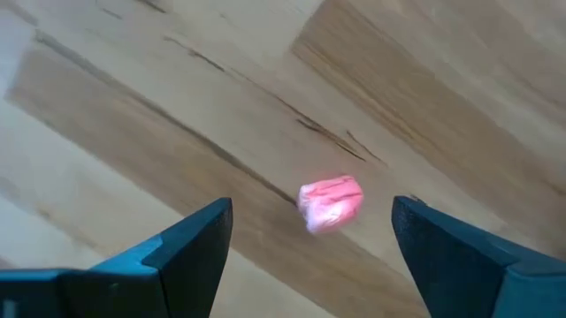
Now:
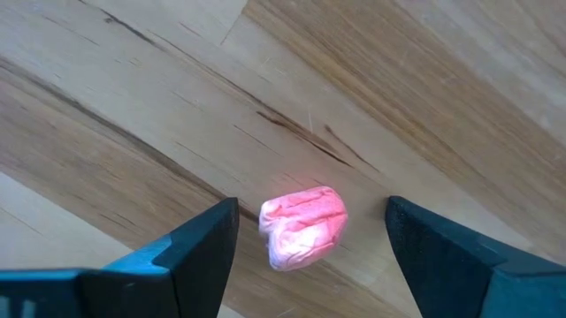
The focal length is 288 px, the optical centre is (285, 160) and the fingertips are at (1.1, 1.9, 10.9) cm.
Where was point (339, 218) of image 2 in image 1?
[358, 197]
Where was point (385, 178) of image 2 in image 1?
[392, 170]
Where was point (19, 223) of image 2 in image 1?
[108, 199]
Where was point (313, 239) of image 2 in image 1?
[340, 210]
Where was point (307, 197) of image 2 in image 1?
[334, 182]
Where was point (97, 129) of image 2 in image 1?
[176, 131]
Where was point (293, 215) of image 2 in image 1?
[325, 194]
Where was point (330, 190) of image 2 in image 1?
[351, 178]
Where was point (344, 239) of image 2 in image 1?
[361, 213]
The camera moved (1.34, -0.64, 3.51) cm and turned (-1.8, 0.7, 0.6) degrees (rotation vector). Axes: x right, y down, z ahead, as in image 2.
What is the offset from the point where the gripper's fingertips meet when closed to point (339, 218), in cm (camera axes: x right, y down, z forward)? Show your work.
In image 1: (358, 197)
Lens distortion: small
With the camera's turn undone = (358, 197) rotated by (1.8, -0.7, -0.6) degrees = (354, 187)
Disparity in y = 187 - 218 = -31 px
Pixels from centre = 187 - 160 = 27 px
Depth = (focal length * move down - pixels from centre * move ahead) / disparity = (288 * (-0.64) - 27 * 3.51) / (-31) = (-184.32 - 94.77) / (-31) = -279.09 / (-31) = 9.0 cm
Right of the camera = (x - centre x) * depth / focal length = (339 - 285) * 9.0 / 288 = 1.7 cm
Down from the camera = (y - centre y) * depth / focal length = (218 - 160) * 9.0 / 288 = 1.8 cm
From the fingertips = (right, down, depth) - fingertips = (1.7, 1.8, 9.0) - (1.1, 1.9, 10.9) = (0.6, -0.1, -1.9) cm
Between the fingers? yes
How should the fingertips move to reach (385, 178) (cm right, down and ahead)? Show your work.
In image 1: (392, 170)
Lens distortion: small
With the camera's turn undone = (392, 170) rotated by (1.8, -0.7, -0.6) degrees = (388, 160)
Disparity in y = 160 - 178 = -18 px
Pixels from centre = 160 - 160 = 0 px
Depth = (focal length * move down - pixels from centre * move ahead) / disparity = (288 * (-0.64) - 0 * 3.51) / (-18) = (-184.32 - 0) / (-18) = -184.32 / (-18) = 10.2 cm
Right of the camera = (x - centre x) * depth / focal length = (385 - 285) * 10.2 / 288 = 3.5 cm
Down from the camera = (y - centre y) * depth / focal length = (178 - 160) * 10.2 / 288 = 0.6 cm
From the fingertips = (right, down, depth) - fingertips = (3.5, 0.6, 10.2) - (1.1, 1.9, 10.9) = (2.4, -1.3, -0.7) cm
Between the fingers? maybe
